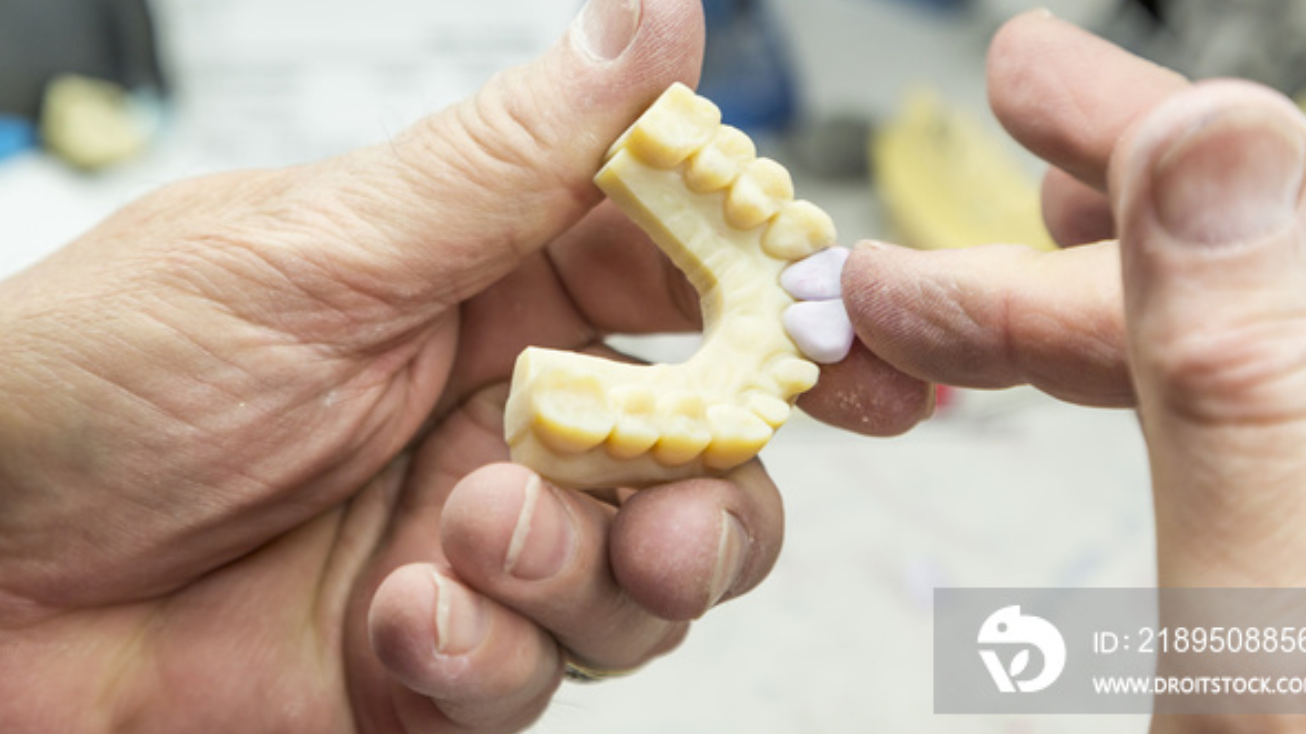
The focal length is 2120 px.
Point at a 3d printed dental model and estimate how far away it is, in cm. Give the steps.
Position in the image: (737, 302)
Endpoints: (613, 484), (754, 151)
Size in pixels = sqrt((754 - 613)^2 + (484 - 151)^2) = 362 px
Real size: about 5.6 cm
Depth = focal length * real size / size in pixels = 2120 * 5.6 / 362 = 32.8 cm
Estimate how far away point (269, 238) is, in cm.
34.3
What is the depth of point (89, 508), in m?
0.359
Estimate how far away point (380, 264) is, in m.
0.343
